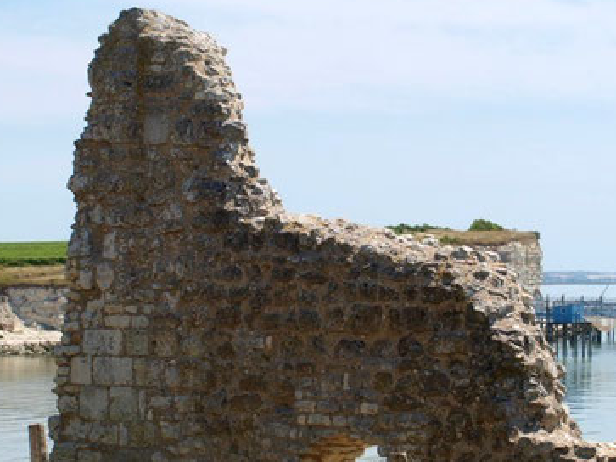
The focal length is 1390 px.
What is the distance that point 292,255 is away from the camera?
40.9ft

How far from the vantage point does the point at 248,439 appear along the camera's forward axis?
41.1 ft

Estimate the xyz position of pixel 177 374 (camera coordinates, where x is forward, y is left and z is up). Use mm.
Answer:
(12954, 1211, -1331)

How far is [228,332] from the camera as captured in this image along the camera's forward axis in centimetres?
1277

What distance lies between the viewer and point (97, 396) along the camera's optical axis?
13.4 metres

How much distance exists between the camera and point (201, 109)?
13.2m

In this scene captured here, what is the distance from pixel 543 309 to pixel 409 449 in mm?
68495

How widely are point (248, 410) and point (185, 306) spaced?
1.19 m

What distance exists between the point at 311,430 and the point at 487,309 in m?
1.91

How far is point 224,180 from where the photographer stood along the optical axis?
13008mm

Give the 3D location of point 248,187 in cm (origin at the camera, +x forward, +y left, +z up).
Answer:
(1300, 55, 40)

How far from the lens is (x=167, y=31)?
44.7ft

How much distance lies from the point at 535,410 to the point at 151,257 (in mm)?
4060

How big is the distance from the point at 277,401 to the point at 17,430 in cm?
2522

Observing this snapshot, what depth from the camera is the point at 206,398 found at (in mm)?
12795

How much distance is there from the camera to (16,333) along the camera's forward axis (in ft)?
241

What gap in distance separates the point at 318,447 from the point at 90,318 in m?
2.77

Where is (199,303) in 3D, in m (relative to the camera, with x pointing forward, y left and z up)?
(12.93, 1.00, -0.67)
